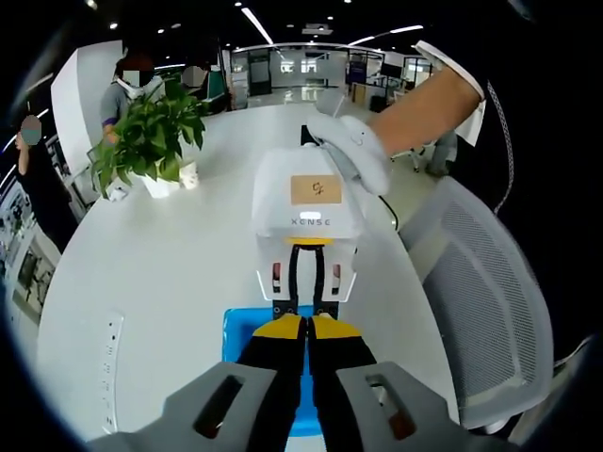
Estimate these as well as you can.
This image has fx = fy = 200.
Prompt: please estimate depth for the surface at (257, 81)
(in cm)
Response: ~434.6 cm

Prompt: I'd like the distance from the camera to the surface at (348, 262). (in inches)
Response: ~6.4 in

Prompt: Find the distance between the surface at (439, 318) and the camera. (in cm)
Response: ~27.3 cm

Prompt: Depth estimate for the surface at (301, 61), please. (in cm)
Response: ~401.0 cm

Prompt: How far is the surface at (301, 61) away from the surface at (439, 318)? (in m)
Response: ~5.996 m

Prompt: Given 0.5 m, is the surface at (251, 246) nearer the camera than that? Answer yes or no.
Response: Yes

